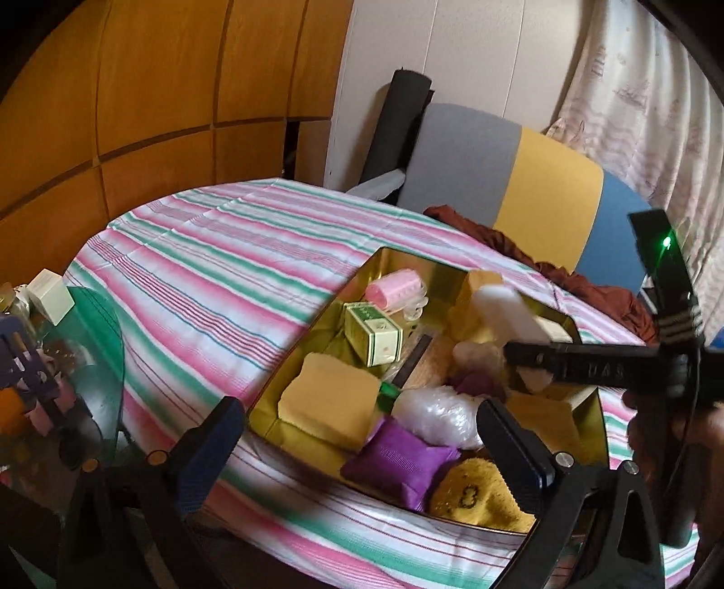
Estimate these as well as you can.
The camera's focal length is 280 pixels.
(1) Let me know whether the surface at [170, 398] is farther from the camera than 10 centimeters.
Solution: Yep.
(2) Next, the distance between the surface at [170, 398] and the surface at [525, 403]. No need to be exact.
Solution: 28 centimeters.
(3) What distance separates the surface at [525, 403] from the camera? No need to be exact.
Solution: 16 centimeters.
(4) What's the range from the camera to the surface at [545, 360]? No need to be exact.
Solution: 15 centimeters.
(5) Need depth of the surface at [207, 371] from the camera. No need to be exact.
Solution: 22 centimeters.
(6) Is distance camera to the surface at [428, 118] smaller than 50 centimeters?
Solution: Nope.
